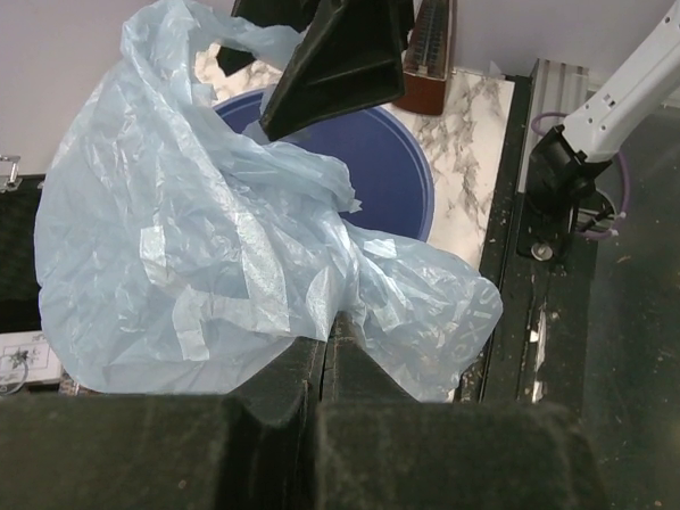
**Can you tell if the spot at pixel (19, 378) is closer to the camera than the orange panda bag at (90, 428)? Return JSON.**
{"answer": null}

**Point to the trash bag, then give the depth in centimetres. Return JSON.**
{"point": [210, 237], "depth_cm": 13.1}

